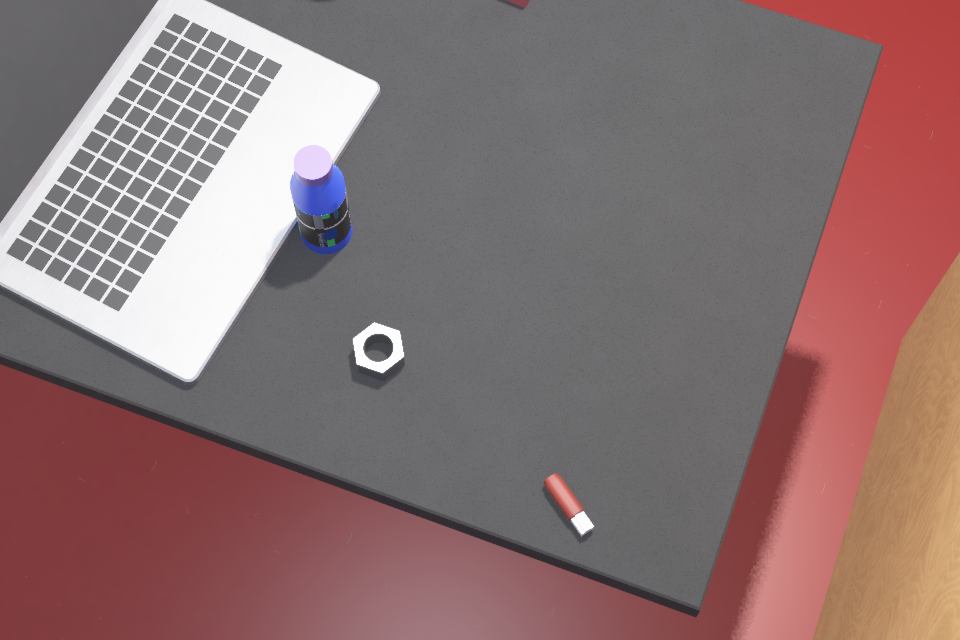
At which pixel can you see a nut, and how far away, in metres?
(374, 337), 1.354 metres

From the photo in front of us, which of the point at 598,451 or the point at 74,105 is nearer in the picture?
the point at 598,451

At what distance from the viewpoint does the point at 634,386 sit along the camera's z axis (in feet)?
4.434

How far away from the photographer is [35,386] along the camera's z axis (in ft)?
6.543

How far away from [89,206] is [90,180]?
0.079ft

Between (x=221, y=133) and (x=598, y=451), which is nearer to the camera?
(x=598, y=451)

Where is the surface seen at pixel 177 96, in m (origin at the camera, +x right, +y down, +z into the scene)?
(-0.262, -0.193, 1.436)

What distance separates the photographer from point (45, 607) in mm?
1896

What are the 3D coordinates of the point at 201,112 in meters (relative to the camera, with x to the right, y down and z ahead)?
(-0.240, -0.179, 1.431)

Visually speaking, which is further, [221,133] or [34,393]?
[34,393]

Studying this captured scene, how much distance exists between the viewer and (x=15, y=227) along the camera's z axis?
139.1 centimetres

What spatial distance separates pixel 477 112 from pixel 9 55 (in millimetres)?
395

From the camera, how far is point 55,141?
1409 millimetres

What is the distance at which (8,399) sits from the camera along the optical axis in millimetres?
1988

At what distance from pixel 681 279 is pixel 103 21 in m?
0.541

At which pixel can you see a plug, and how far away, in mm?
(568, 503), 1300 mm

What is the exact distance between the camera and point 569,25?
1.477m

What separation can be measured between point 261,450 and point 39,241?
0.263 meters

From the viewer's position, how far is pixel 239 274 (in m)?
1.375
